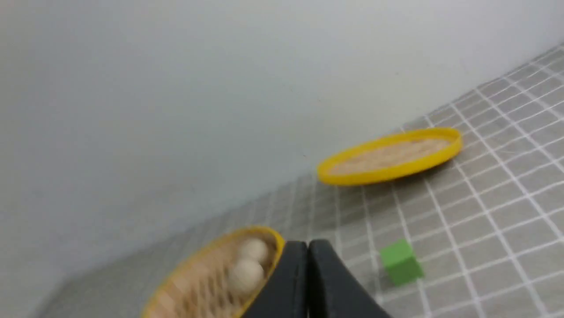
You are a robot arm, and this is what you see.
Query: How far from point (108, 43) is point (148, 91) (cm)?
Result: ~10.8 cm.
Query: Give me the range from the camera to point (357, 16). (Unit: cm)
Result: ~69.4 cm.
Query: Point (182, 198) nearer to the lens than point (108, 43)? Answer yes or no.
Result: No.
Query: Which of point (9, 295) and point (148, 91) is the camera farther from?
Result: Point (9, 295).
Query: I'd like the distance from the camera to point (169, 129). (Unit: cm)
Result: ~80.0 cm.
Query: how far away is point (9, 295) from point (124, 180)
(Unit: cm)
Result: ~45.9 cm.
